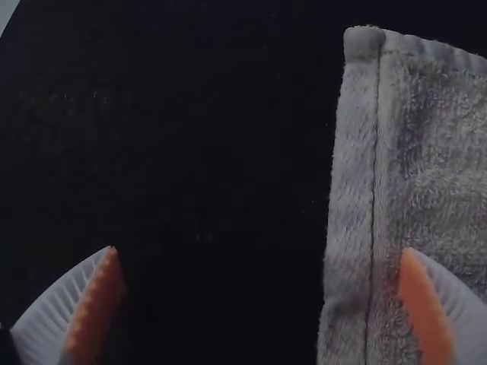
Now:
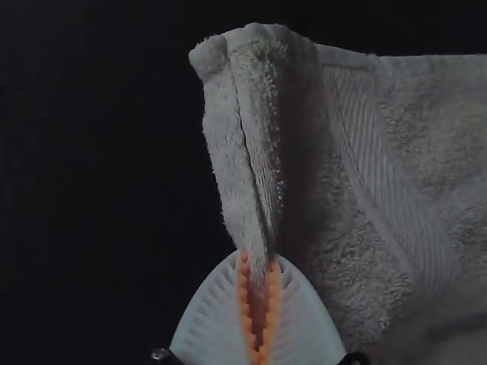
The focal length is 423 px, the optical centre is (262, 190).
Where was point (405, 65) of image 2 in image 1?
out of view
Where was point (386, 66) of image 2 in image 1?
out of view
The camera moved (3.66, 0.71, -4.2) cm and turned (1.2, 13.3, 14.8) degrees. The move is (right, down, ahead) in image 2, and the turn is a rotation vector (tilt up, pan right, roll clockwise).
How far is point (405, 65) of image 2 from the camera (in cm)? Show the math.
Match in image 1: out of view, so can't triangulate
Depth ≈ 21.9 cm
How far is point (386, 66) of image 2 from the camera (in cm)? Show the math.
Match in image 1: out of view, so can't triangulate
Depth ≈ 21.8 cm
